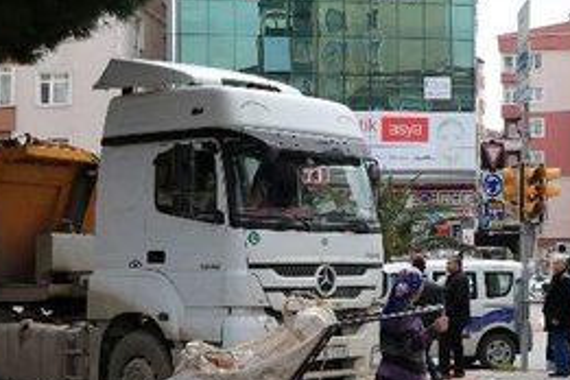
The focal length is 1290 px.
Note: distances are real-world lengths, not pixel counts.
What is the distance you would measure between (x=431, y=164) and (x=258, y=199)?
56.5m

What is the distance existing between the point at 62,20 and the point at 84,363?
345cm

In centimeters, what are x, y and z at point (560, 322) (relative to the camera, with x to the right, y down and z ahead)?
(374, 181, 1789)

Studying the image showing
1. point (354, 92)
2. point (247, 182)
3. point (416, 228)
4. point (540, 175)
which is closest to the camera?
point (247, 182)

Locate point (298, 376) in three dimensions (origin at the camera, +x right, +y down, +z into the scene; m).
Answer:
(0.08, 1.22, 8.45)

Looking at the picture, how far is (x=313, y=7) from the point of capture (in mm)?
67288

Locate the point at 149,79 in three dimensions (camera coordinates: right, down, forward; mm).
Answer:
(-1302, -1062, 12330)

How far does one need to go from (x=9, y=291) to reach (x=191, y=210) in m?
3.21

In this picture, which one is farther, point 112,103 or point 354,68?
point 354,68

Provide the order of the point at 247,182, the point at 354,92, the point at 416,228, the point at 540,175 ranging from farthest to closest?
1. the point at 354,92
2. the point at 416,228
3. the point at 540,175
4. the point at 247,182

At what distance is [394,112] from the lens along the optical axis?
222 feet

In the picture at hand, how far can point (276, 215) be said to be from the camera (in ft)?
37.1

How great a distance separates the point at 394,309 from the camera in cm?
859

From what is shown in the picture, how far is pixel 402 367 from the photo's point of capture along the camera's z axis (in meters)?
8.57

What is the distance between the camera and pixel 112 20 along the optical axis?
47.7 feet

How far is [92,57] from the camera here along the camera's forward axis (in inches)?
2139

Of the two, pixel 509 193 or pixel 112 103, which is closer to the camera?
pixel 112 103

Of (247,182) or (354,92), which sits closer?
(247,182)

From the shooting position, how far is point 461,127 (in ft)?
221

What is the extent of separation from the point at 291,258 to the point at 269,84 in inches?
84.1

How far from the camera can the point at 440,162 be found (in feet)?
221

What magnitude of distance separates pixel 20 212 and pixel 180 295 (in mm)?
3006

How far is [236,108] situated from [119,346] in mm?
2446
